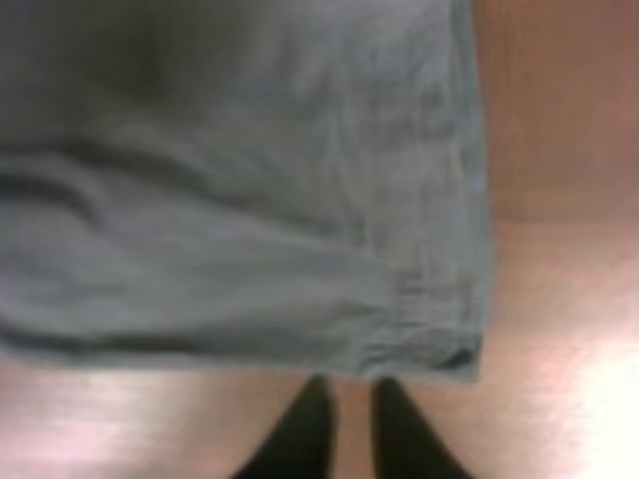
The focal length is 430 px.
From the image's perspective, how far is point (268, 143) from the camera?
11.68 inches

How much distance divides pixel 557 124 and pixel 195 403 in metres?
0.318

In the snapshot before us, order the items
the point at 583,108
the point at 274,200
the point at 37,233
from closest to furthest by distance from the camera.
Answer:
1. the point at 583,108
2. the point at 274,200
3. the point at 37,233

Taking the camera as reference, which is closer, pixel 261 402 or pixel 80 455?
pixel 261 402

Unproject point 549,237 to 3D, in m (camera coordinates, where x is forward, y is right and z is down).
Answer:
(0.257, 0.143, -0.001)

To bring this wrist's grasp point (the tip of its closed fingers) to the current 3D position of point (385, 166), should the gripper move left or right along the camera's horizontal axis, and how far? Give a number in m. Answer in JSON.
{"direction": "right", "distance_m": 0.036}

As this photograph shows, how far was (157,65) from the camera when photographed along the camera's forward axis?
31.1cm

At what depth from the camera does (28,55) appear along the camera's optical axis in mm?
337

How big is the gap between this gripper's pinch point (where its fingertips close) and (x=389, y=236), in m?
0.195

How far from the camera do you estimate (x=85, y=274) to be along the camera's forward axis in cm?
34.6

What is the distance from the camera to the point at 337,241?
0.958ft

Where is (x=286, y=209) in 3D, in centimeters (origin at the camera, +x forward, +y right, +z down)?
(29.8, -2.2, -2.1)

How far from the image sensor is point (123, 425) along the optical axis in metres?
0.353

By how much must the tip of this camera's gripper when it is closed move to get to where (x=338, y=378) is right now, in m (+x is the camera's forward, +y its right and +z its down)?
(0.207, 0.007, 0.063)

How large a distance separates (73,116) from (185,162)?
3.82 inches

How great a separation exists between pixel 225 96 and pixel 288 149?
0.058 m

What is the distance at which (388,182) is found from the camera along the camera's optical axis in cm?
27.9

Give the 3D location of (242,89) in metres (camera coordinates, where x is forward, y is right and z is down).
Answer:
(0.297, -0.051, -0.102)

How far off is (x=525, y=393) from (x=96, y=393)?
323 mm

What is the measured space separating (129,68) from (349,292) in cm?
22.3

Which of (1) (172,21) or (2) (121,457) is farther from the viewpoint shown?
(2) (121,457)

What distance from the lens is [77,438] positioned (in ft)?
1.198

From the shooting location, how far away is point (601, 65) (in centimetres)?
24.0

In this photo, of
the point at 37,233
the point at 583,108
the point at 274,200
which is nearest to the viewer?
the point at 583,108

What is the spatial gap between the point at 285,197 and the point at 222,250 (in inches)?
2.39

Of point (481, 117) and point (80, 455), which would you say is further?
point (80, 455)

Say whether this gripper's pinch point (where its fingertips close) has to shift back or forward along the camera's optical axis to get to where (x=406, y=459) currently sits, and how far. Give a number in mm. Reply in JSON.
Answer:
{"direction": "back", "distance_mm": 36}
